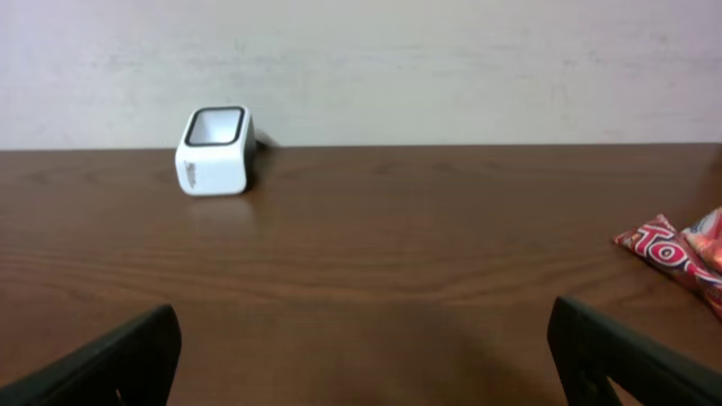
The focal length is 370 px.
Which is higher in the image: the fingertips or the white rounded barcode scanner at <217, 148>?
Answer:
The white rounded barcode scanner at <217, 148>
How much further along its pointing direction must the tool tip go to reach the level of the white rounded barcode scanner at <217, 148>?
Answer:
About 36.2 cm
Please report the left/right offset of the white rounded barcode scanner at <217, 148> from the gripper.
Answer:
17.5 cm to the left
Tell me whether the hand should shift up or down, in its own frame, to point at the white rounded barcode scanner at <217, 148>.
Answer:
Down
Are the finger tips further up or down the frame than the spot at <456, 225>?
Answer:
Down
